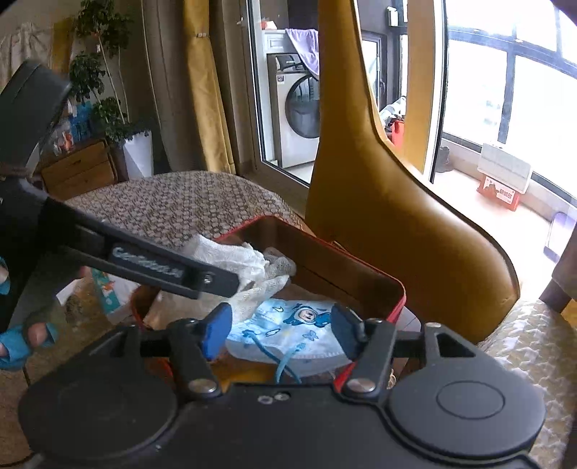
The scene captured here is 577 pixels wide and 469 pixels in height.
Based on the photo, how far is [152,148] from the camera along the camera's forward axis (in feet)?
5.56

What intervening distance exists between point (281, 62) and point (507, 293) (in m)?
1.66

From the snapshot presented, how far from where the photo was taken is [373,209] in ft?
1.86

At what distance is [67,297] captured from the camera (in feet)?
0.92

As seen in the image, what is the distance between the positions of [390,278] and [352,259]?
4.0 centimetres

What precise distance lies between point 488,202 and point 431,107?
4.353 ft

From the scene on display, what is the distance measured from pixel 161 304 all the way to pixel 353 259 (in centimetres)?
17.7

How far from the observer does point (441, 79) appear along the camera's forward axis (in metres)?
0.54

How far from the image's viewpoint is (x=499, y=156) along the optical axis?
1294 mm

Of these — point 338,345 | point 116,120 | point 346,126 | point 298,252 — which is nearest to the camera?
point 338,345

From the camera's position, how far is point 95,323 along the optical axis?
0.27m

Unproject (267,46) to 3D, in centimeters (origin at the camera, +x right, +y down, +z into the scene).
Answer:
(-9.6, -122.9, 132.6)

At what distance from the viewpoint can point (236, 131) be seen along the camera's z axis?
5.083 ft

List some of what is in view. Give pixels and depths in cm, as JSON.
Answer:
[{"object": "box", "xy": [361, 263], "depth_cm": 23.1}, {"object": "cloth", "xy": [245, 267], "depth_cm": 19.9}, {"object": "mask", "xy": [285, 325], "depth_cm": 19.5}]

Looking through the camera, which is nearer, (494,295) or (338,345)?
(338,345)

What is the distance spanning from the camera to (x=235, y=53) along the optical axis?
1240 millimetres

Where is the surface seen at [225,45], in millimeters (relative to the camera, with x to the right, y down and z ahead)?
(-330, -1141, 1201)

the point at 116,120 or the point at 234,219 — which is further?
the point at 116,120
